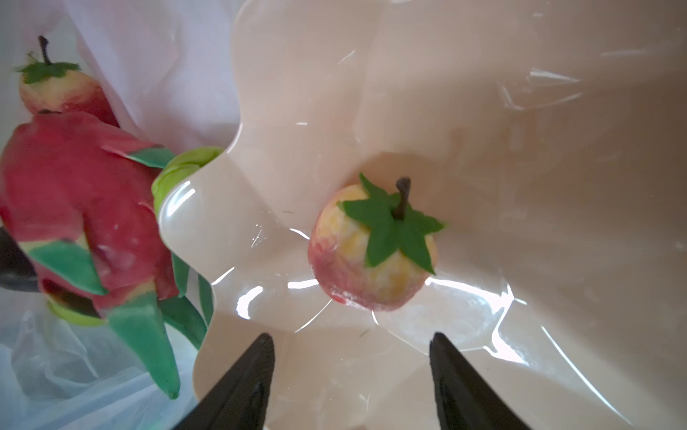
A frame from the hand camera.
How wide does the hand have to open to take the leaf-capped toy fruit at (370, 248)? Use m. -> 0.053 metres
